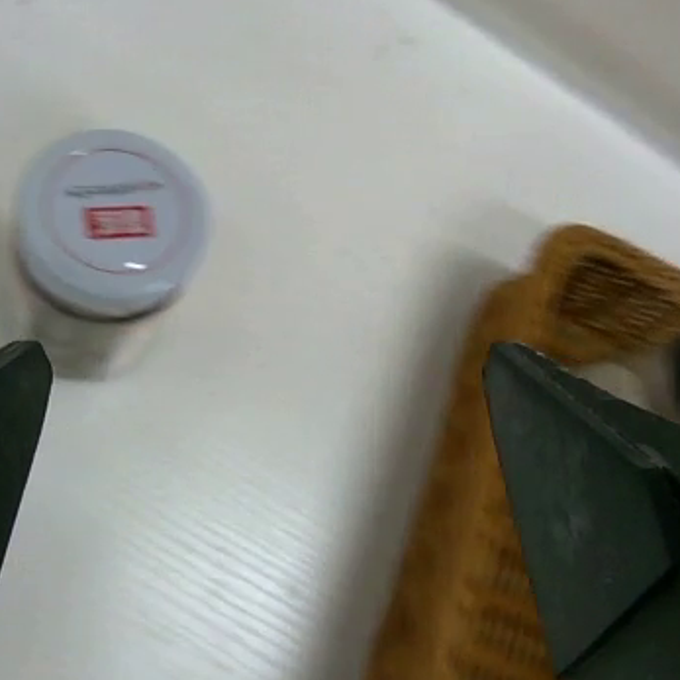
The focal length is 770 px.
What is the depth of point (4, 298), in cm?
31.4
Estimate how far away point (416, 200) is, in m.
0.412
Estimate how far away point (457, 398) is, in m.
0.361
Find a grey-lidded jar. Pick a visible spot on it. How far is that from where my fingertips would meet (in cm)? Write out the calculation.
Where the fingertips would meet: pixel (263, 360), depth ≈ 14.9 cm
Grey-lidded jar: pixel (112, 214), depth ≈ 24.1 cm
Ahead = object depth − fingertip depth = 24.1 − 14.9 = 9.2 cm
Right of the fingertips ≈ -5.0 cm
Down from the fingertips ≈ -3.6 cm
Total distance = √(ahead² + right² + down²) = √(9.2² + (-5.0)² + (-3.6)²) = 11.1 cm
